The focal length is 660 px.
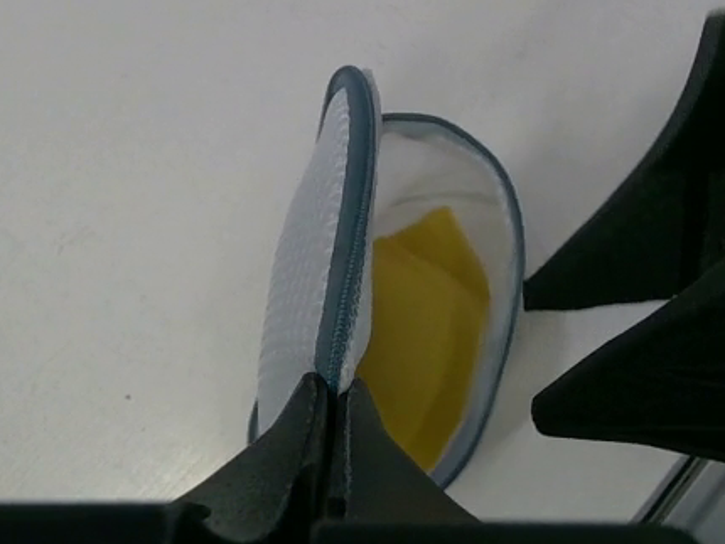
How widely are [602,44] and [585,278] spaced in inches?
12.04

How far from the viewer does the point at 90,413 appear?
407 millimetres

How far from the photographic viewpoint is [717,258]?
24.6 cm

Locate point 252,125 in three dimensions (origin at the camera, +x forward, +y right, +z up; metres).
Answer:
(0.469, -0.077, 0.102)

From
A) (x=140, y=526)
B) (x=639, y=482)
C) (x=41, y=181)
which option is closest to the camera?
(x=140, y=526)

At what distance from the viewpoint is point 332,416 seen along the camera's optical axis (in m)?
0.117

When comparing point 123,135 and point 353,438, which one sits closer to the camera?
point 353,438

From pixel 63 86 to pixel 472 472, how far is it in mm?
388

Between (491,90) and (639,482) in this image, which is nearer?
(639,482)

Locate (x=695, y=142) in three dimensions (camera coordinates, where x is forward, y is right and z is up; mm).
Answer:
(233, 117, 46)

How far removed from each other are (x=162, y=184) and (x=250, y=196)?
0.061m

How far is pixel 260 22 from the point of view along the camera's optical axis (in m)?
0.495

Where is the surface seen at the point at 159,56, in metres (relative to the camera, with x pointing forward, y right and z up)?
(0.485, -0.147, 0.156)

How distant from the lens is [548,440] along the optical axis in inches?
16.01

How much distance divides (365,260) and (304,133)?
0.334m

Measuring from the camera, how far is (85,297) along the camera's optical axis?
0.430 meters

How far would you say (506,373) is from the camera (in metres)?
0.419

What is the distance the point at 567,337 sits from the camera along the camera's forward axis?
1.402ft

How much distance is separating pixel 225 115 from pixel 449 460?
0.281 meters

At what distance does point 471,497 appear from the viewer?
1.298 ft

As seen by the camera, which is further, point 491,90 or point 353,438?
point 491,90

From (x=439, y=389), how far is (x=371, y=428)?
0.301m

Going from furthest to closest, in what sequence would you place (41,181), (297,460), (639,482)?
(41,181), (639,482), (297,460)
